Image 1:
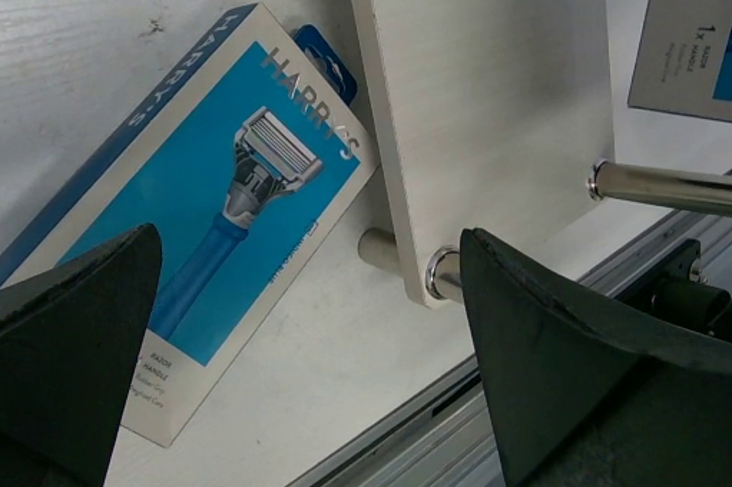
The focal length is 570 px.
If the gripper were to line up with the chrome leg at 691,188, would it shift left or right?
right

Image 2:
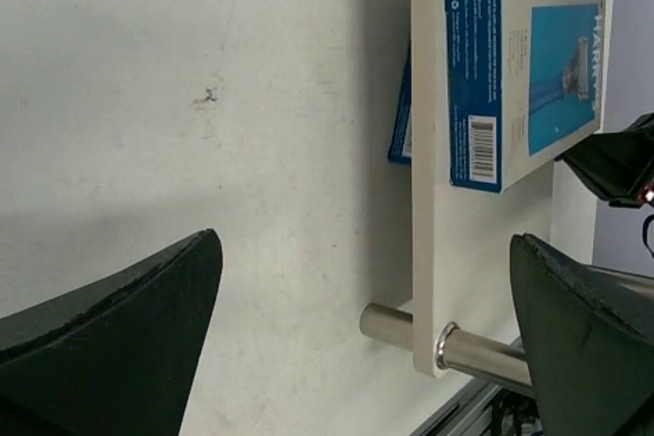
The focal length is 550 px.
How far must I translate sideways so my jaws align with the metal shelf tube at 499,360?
right 73 mm

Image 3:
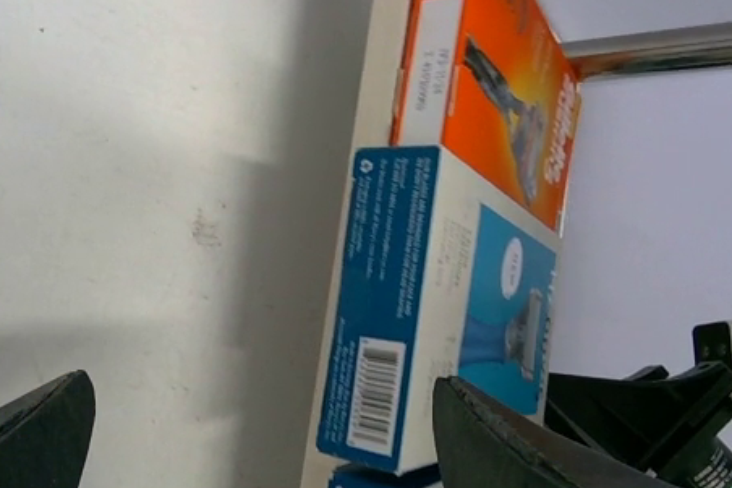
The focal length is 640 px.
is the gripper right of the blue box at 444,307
nope

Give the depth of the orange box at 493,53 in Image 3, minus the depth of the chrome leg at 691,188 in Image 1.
-75 mm

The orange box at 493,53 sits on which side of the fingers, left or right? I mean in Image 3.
right

